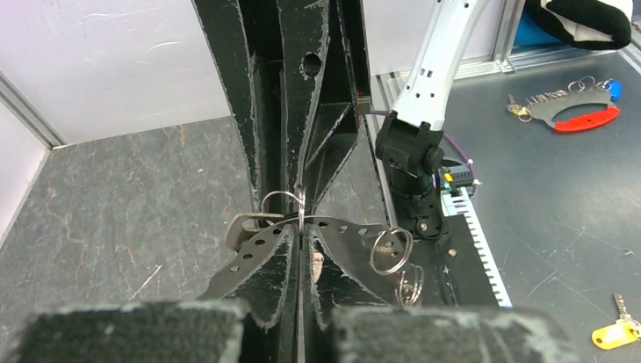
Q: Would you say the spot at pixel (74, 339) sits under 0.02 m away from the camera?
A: no
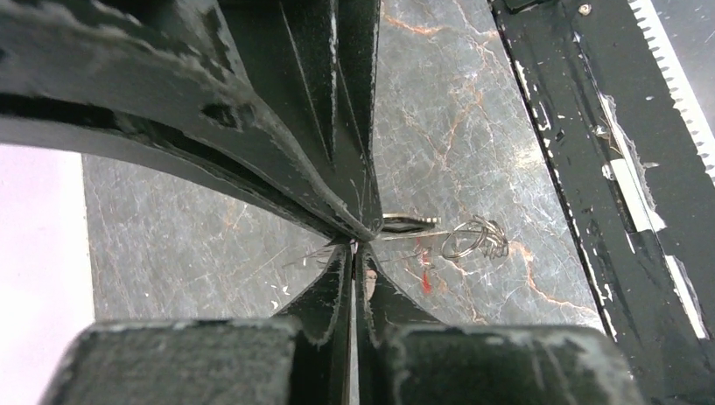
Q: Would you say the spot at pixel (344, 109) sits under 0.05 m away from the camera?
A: no
